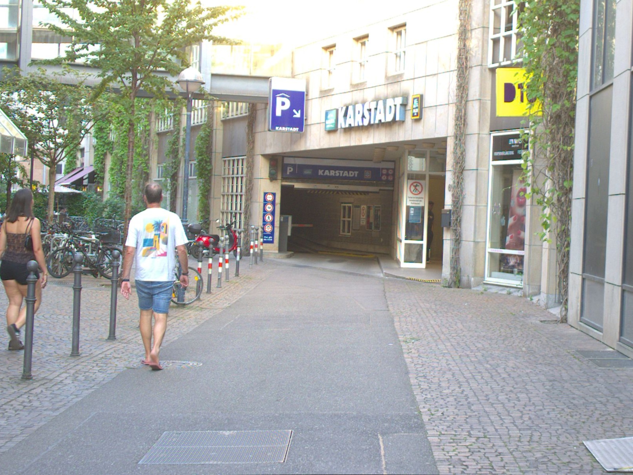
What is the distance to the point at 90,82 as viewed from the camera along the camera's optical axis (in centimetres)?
3458

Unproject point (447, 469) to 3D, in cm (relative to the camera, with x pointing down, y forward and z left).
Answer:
(139, 815, -79)

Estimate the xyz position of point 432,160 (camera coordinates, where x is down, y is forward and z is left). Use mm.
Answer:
(-1984, 35220, -3006)

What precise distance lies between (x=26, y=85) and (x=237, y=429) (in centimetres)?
2632

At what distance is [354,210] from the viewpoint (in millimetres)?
50075

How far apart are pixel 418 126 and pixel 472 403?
69.9 ft

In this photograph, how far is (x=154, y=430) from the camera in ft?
31.6

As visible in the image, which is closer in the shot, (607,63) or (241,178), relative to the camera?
(607,63)

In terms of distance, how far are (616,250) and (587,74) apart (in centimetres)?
411

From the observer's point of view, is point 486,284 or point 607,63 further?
point 486,284

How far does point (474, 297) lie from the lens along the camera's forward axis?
24980mm

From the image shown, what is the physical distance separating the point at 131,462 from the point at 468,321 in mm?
11447

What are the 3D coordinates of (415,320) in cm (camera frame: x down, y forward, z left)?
(119, 1943, -142)

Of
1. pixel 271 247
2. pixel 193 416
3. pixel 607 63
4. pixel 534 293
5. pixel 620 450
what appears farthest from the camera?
pixel 271 247

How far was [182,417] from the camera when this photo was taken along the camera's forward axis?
33.4 ft

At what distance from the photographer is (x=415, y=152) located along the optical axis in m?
37.2

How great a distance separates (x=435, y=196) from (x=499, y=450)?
26477 mm

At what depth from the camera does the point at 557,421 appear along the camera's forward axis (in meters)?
10.1

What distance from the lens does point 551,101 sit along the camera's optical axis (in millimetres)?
19331

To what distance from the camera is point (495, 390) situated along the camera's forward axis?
38.7 feet

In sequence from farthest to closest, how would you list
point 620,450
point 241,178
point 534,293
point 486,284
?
1. point 241,178
2. point 486,284
3. point 534,293
4. point 620,450

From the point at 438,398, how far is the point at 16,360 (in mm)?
4773

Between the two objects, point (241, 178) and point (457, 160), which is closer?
point (457, 160)
